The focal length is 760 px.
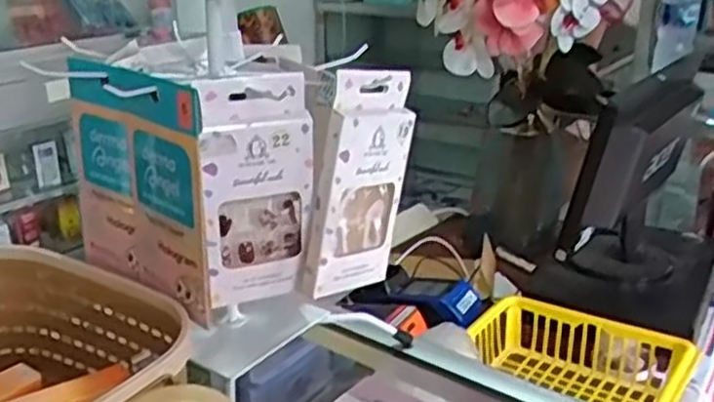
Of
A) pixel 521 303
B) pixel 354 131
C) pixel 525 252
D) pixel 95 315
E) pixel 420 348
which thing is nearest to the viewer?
pixel 354 131

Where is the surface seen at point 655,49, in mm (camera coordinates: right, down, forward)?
(519, -263, 1326)

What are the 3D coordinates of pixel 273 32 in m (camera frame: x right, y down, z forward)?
(-0.279, -0.562, 2.550)

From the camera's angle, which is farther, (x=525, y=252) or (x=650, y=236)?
(x=525, y=252)

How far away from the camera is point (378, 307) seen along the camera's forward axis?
1032 millimetres

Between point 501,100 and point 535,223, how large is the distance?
0.736ft

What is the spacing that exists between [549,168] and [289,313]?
815 millimetres

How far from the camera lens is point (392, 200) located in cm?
50.6

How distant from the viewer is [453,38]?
1.22 m

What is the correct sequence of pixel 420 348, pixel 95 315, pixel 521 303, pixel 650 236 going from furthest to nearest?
pixel 650 236, pixel 521 303, pixel 420 348, pixel 95 315

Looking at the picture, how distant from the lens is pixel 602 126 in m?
0.93

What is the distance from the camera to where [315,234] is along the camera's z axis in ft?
1.55

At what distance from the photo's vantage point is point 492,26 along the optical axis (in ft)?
3.75

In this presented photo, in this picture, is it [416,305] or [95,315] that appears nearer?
[95,315]

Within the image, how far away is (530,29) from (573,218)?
29.1cm

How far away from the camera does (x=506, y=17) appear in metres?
1.11

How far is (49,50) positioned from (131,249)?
1643 mm

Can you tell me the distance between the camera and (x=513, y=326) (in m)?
1.01

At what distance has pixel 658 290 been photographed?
108.1 cm

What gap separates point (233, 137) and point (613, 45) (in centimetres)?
232.4

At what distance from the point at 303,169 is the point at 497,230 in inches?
36.05

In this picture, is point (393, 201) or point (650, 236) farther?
point (650, 236)

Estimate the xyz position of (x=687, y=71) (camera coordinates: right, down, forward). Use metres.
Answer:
(0.478, -0.187, 1.105)
